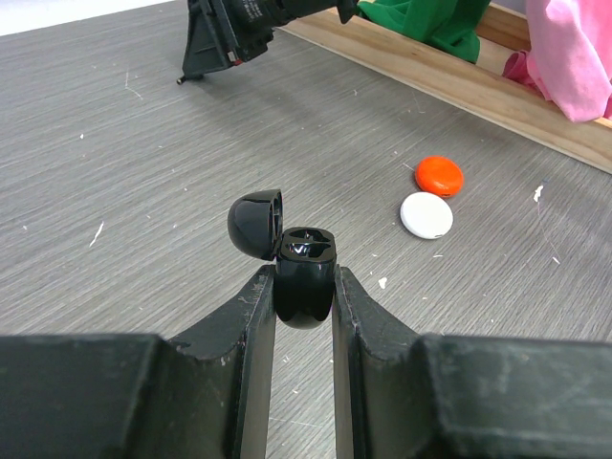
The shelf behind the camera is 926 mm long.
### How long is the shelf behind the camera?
926 mm

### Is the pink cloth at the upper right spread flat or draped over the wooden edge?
Draped over the edge

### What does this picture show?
A gripper holds a glossy black object above a grey wood-grain surface, with two small round pieces nearby and cloths by a wooden edge at the upper right.

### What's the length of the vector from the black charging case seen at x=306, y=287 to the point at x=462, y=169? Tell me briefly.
It's about 35.7 centimeters.

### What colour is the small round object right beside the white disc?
It is orange-red.

